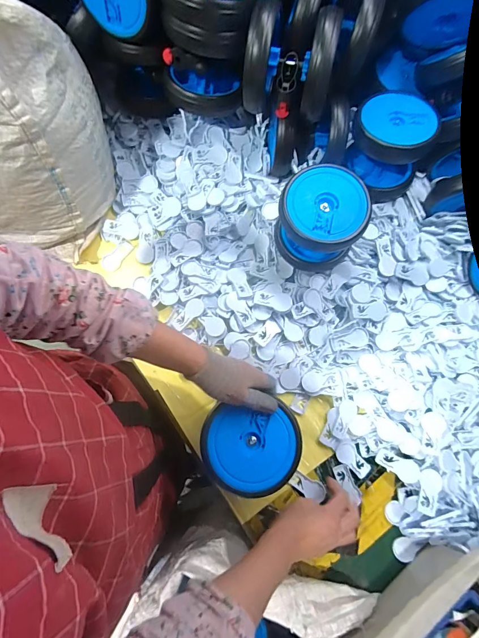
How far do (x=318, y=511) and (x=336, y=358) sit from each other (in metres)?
0.234

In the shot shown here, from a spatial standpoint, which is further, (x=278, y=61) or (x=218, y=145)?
(x=218, y=145)

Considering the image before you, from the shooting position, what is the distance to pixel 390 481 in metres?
0.547

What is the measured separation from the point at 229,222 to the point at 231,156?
0.127 meters

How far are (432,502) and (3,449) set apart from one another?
56.7 cm

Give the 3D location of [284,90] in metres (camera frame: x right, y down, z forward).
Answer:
(0.066, -0.333, 0.489)

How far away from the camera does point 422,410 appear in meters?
0.544

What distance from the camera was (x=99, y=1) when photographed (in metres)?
0.494

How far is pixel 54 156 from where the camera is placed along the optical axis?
46.0 centimetres

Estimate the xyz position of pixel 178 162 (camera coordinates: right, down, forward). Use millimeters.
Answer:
(-115, -294, 626)

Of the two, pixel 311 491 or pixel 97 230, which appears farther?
pixel 97 230

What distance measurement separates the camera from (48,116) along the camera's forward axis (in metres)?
0.427

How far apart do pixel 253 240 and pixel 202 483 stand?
0.883 meters

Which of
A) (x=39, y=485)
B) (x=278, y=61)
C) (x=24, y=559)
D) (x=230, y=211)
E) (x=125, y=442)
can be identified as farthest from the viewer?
(x=230, y=211)

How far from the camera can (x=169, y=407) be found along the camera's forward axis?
561 mm

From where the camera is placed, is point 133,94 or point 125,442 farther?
point 133,94

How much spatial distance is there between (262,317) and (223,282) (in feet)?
0.301

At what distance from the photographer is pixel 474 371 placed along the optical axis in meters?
0.569

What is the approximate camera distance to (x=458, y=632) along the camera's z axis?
1.445 ft

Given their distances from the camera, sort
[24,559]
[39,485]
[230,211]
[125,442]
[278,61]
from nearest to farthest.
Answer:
1. [24,559]
2. [39,485]
3. [125,442]
4. [278,61]
5. [230,211]

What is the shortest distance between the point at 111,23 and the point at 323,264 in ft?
1.639

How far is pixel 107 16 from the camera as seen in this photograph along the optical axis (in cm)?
50.8

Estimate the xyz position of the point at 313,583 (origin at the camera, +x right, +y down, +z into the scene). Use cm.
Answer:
(10.9, 38.7, 48.9)
